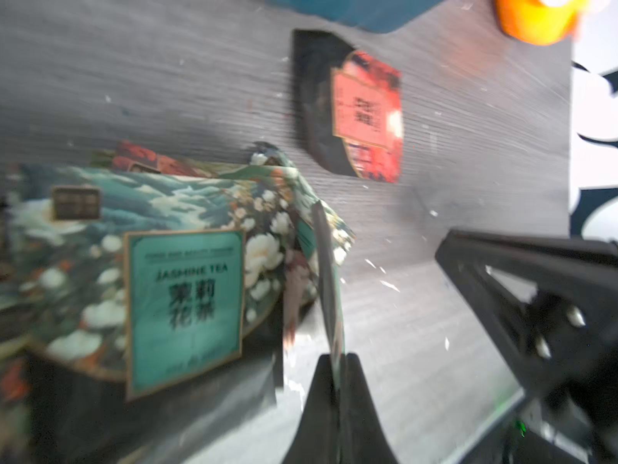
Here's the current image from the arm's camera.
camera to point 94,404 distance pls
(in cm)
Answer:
roughly 8.2 centimetres
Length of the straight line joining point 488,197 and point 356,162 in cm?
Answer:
roughly 19.3 centimetres
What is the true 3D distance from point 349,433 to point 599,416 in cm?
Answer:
roughly 11.3 centimetres
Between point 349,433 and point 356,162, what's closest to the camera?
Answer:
point 349,433
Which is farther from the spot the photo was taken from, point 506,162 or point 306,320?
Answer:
point 506,162
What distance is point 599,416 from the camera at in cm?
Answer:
roughly 9.5 centimetres
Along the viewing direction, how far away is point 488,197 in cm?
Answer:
roughly 26.1 centimetres
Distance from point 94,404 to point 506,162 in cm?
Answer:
roughly 37.0 centimetres
